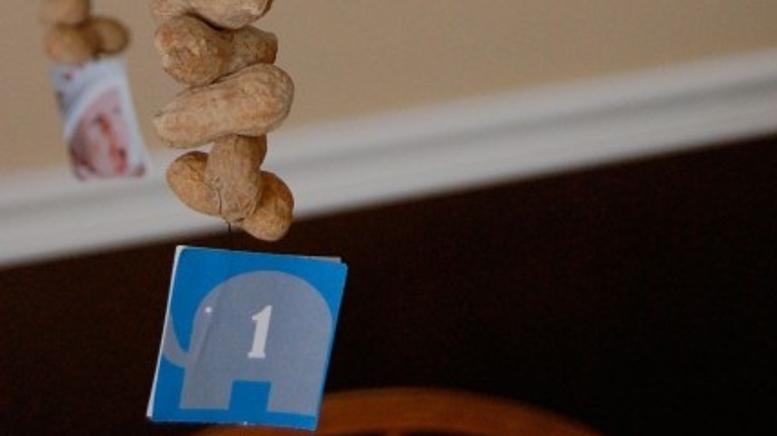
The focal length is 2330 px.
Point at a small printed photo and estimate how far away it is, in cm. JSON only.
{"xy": [98, 120], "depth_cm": 95.7}
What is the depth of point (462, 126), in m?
1.384
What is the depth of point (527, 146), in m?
1.411
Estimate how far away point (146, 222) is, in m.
1.370
